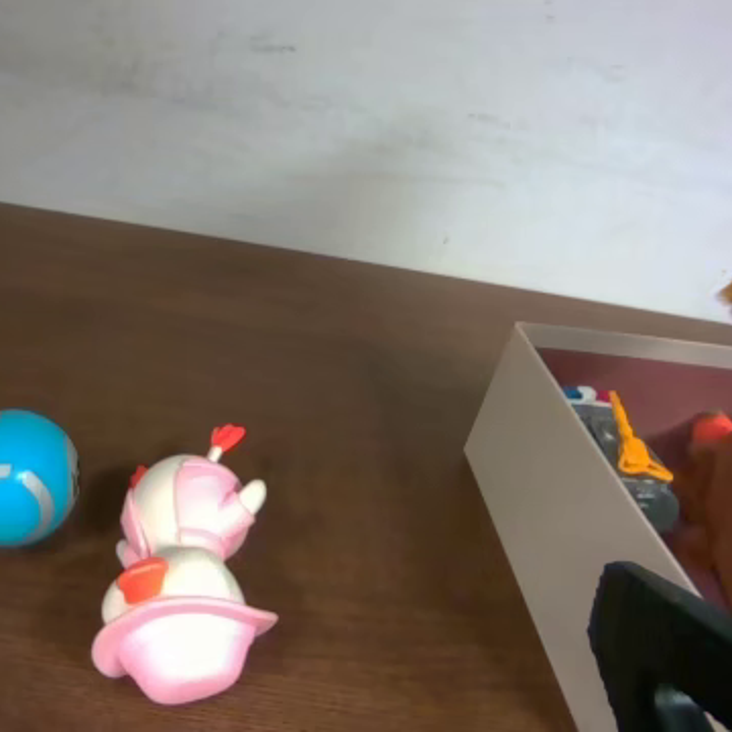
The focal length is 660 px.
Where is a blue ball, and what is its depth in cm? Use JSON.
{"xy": [9, 458], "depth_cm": 26.5}
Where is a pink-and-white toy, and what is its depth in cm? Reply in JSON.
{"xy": [181, 629], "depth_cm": 22.7}
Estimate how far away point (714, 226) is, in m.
0.598
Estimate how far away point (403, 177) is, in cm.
58.8
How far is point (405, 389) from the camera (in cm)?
45.4
